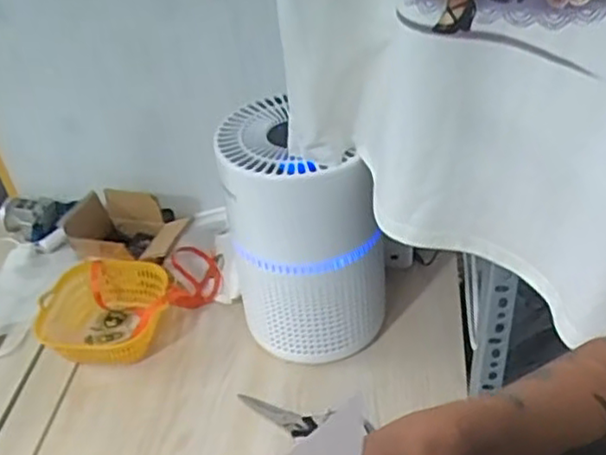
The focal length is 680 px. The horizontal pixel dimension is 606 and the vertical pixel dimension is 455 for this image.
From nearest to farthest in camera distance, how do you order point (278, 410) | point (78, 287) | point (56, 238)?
point (278, 410) → point (78, 287) → point (56, 238)

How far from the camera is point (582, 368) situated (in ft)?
1.366

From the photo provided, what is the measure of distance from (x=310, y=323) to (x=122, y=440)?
11.09 inches

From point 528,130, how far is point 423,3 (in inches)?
4.97

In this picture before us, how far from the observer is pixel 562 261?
55.2 cm

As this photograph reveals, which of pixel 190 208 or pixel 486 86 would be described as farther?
pixel 190 208

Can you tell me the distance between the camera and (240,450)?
2.697 feet

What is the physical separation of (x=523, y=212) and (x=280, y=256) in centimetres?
32.0

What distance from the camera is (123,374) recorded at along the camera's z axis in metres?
0.932

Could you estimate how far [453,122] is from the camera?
0.559 metres

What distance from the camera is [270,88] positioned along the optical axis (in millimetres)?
1347

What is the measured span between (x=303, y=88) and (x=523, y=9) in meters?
0.229

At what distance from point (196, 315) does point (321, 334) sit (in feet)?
0.775

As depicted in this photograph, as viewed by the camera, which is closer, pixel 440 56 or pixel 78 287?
pixel 440 56

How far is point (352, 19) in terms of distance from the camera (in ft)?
2.037

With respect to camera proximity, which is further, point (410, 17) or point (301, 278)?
point (301, 278)

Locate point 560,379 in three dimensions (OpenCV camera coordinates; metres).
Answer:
(0.152, 0.089, 0.404)

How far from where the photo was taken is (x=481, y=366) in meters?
0.755

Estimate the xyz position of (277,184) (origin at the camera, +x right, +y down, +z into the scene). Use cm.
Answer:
(-2.7, -4.5, 72.4)

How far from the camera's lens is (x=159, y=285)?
1.008 metres

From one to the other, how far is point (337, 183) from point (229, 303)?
341 millimetres

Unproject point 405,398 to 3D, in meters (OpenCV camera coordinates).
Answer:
(0.128, 0.215, 0.861)

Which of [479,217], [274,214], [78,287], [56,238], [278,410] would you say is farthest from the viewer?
[56,238]
